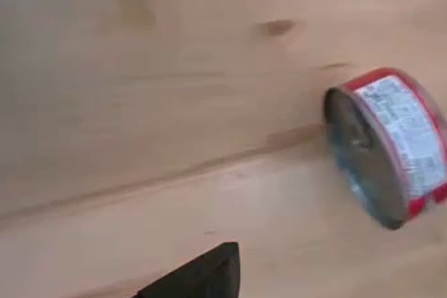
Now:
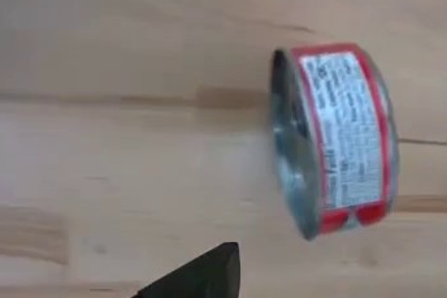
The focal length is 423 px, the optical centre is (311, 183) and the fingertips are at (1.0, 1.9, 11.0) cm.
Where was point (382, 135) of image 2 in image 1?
[438, 130]
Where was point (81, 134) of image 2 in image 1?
[185, 200]
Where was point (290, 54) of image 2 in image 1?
[345, 90]
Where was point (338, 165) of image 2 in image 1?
[412, 163]
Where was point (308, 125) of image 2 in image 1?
[380, 140]
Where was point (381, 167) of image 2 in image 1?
[443, 154]
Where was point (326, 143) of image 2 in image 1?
[399, 149]
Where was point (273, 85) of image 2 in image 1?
[326, 117]
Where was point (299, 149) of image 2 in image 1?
[364, 162]
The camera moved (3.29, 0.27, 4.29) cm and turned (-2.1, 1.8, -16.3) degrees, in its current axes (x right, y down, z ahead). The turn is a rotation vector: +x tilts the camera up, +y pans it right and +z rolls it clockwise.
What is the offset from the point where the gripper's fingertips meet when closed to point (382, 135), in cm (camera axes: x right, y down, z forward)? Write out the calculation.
In image 1: (438, 130)
Lens distortion: small
Corrected for the turn = (438, 130) rotated by (2.1, -1.8, 16.3) degrees = (436, 151)
Shift in x = 436 - 382 = 54 px
Pixels from centre = 436 - 311 = 125 px
Depth = (focal length * move right - pixels from centre * move ahead) / shift = (423 * 3.29 - 125 * 4.29) / 54 = (1391.67 - 536.25) / 54 = 855.42 / 54 = 15.8 cm
Right of the camera = (x - centre x) * depth / focal length = (382 - 311) * 15.8 / 423 = 2.7 cm
Down from the camera = (y - centre y) * depth / focal length = (135 - 183) * 15.8 / 423 = -1.8 cm
Offset = (right, down, depth) - fingertips = (2.7, -1.8, 15.8) - (1.0, 1.9, 11.0) = (1.7, -3.7, 4.8) cm
Between the fingers? no
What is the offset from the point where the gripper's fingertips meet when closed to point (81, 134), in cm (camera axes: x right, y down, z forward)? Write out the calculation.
In image 1: (185, 200)
Lens distortion: small
Corrected for the turn = (185, 200) rotated by (2.1, -1.8, 16.3) degrees = (173, 146)
Shift in x = 173 - 81 = 92 px
Pixels from centre = 173 - 311 = -138 px
Depth = (focal length * move right - pixels from centre * move ahead) / shift = (423 * 3.29 - (-138) * 4.29) / 92 = (1391.67 - (-592.02)) / 92 = 1983.69 / 92 = 21.6 cm
Right of the camera = (x - centre x) * depth / focal length = (81 - 311) * 21.6 / 423 = -11.7 cm
Down from the camera = (y - centre y) * depth / focal length = (134 - 183) * 21.6 / 423 = -2.5 cm
Offset = (right, down, depth) - fingertips = (-11.7, -2.5, 21.6) - (1.0, 1.9, 11.0) = (-12.7, -4.4, 10.6) cm
Between the fingers? no
